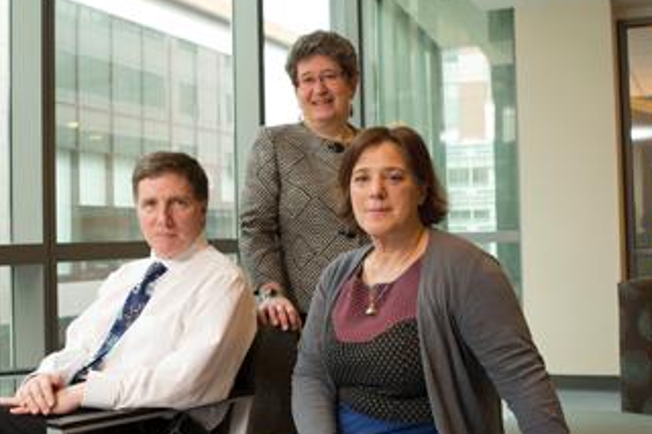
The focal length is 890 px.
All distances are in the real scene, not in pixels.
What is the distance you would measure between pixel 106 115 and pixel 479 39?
12.4 feet

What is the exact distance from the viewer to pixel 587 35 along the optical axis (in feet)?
21.5

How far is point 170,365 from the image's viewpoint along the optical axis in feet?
7.25

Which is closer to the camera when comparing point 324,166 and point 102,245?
point 324,166

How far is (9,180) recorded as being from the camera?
348cm

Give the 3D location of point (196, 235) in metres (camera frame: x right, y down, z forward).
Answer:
(-0.36, 0.05, 2.48)

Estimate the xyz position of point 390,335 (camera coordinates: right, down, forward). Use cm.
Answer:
(13, 24, 184)

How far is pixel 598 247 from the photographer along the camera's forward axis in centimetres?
650

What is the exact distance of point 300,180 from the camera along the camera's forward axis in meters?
2.63

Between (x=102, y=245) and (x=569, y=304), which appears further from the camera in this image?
(x=569, y=304)

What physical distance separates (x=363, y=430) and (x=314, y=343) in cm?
23

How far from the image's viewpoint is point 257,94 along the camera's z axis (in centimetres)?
523

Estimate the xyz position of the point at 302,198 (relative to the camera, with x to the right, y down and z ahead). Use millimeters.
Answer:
(-69, -55, 2631)

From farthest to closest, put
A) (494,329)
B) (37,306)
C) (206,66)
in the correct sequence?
(206,66), (37,306), (494,329)

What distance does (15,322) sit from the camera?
344cm

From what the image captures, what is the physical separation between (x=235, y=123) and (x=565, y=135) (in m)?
2.67

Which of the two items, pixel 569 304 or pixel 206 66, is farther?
pixel 569 304

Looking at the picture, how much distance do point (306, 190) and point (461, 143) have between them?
14.9ft

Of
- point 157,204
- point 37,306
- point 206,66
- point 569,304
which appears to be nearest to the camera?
point 157,204

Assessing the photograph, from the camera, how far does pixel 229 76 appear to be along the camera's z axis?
207 inches

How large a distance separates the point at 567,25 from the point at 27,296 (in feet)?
15.4

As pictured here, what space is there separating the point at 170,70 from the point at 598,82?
3.40 metres

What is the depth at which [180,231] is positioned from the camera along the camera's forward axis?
243 cm
